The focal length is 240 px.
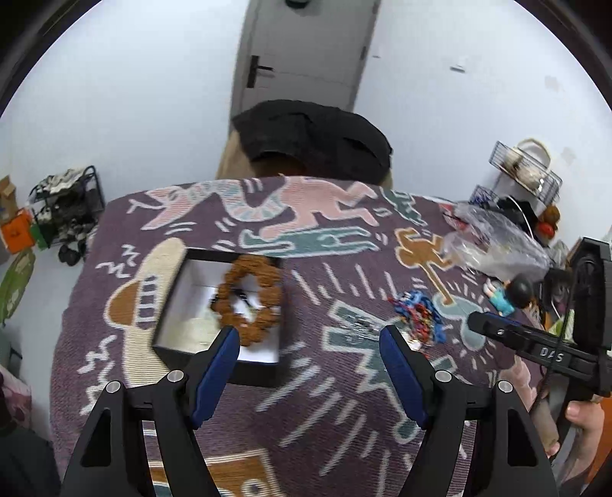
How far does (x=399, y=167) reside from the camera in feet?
3.96

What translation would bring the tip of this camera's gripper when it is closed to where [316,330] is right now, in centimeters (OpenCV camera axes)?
(1.0, 3.7, 12.4)

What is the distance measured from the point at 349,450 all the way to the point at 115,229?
1.448 ft

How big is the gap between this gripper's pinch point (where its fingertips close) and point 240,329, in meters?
0.10

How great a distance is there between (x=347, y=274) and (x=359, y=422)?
0.20m

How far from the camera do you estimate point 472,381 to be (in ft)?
0.74

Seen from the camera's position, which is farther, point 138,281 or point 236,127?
point 236,127

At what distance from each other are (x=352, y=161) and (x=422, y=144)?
2.329 ft

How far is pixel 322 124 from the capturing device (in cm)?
58.9

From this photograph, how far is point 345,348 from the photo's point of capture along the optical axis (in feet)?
0.80

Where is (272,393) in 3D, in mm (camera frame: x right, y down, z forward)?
(-33, 118, 194)

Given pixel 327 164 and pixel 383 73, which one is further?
pixel 383 73

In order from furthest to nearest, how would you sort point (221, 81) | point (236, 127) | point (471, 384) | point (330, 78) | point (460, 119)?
point (330, 78) → point (221, 81) → point (460, 119) → point (236, 127) → point (471, 384)

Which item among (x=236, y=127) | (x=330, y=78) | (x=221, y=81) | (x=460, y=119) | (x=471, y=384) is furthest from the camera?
(x=330, y=78)

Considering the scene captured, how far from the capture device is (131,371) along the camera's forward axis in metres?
0.17

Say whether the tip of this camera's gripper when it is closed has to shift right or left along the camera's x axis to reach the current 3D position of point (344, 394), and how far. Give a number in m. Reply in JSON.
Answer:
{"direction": "right", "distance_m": 0.036}

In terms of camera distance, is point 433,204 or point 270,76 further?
point 270,76

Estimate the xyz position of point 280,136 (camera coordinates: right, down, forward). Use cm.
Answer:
(-7.1, -33.5, 54.1)

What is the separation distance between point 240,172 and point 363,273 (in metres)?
0.42

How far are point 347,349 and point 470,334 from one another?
0.21 meters

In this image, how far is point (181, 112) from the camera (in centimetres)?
110.9

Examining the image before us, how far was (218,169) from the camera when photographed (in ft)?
1.94

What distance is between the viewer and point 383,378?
0.22 meters

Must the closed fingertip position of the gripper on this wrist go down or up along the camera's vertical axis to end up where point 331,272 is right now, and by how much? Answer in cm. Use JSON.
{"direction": "up", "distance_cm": 2.5}

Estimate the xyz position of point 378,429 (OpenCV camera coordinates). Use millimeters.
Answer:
(68, 158, 179)

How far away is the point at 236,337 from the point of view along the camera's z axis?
0.11 meters

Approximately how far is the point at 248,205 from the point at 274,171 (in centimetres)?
23.7
